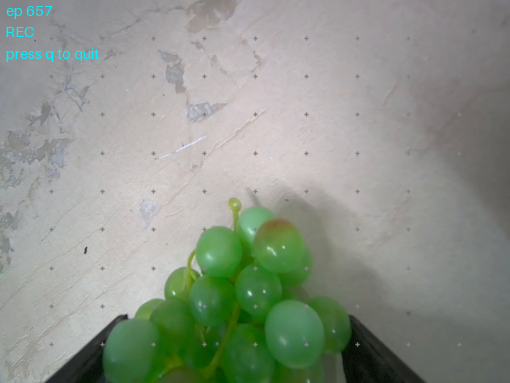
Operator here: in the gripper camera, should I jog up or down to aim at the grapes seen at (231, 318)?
It's up.
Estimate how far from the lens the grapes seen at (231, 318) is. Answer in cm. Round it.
It's 8 cm away.
